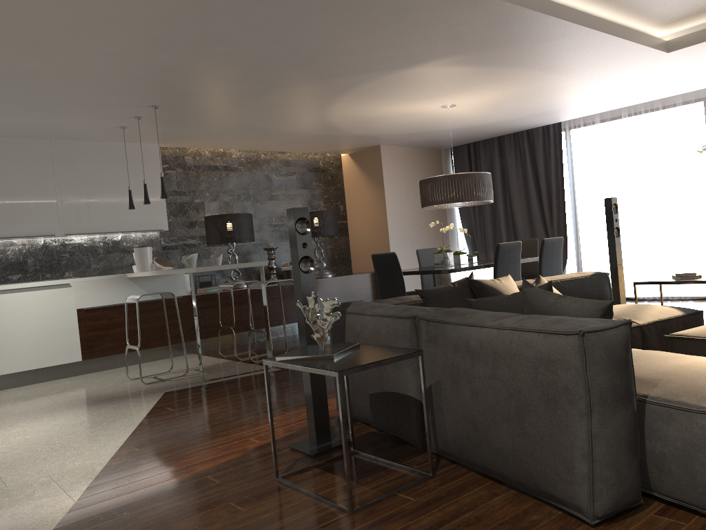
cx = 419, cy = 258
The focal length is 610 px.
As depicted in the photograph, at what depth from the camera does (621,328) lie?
6.99 feet

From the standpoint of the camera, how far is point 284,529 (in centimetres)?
228

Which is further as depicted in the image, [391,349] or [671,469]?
[391,349]

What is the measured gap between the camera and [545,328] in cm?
221

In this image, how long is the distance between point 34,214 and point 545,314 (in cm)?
593

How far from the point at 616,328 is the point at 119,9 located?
3.19 m

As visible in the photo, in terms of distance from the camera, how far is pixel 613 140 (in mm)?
8224

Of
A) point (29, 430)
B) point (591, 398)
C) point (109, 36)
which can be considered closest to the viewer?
point (591, 398)

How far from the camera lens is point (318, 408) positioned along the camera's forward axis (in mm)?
3189

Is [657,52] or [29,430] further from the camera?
[657,52]

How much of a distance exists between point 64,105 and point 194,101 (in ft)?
3.49

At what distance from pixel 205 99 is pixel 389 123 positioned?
2389mm

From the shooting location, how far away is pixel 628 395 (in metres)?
2.12

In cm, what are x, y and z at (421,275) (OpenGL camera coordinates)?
(2, -21, -745)

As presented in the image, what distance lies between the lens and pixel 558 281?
4594 mm

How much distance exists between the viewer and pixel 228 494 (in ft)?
8.77

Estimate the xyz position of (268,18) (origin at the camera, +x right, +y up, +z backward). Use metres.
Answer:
(-0.94, 1.49, -3.77)

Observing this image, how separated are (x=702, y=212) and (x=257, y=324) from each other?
571 cm

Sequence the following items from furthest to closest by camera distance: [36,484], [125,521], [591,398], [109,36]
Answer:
[109,36] > [36,484] > [125,521] > [591,398]

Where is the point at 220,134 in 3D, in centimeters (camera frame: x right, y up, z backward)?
(-231, 144, -703)

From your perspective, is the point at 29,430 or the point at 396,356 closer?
the point at 396,356

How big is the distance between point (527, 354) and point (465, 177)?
13.8ft

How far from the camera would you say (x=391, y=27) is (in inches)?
162
